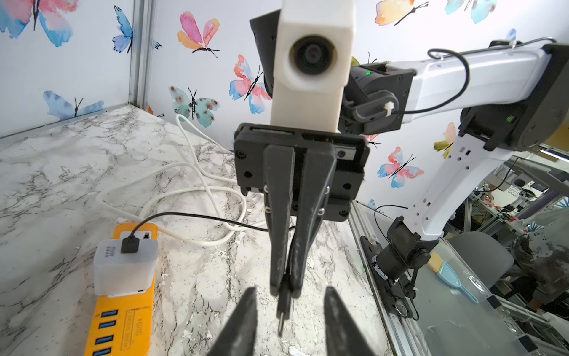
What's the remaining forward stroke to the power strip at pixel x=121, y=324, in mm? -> The power strip at pixel x=121, y=324 lies ahead of the gripper tips, along the gripper axis, by 57 mm.
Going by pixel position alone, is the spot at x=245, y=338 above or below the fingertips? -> In the shot, the spot at x=245, y=338 is below the fingertips.
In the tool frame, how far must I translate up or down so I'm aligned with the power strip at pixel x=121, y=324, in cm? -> The up/down offset of the power strip at pixel x=121, y=324 from the tool axis, in gripper coordinates, is 12.4 cm down.
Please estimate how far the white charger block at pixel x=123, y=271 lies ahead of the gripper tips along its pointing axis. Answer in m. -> The remaining forward travel before the fingers are even with the white charger block at pixel x=123, y=271 is 0.079 m.
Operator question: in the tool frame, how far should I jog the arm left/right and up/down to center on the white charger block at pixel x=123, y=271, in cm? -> The sideways and vertical offset from the gripper's axis to the white charger block at pixel x=123, y=271 is 16.5 cm left and 7.8 cm down.
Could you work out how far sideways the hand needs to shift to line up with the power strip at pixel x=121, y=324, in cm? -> Measured sideways from the fingers, the position of the power strip at pixel x=121, y=324 is 16.8 cm left.
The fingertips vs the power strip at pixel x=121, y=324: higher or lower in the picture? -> In the picture, the fingertips appear higher than the power strip at pixel x=121, y=324.
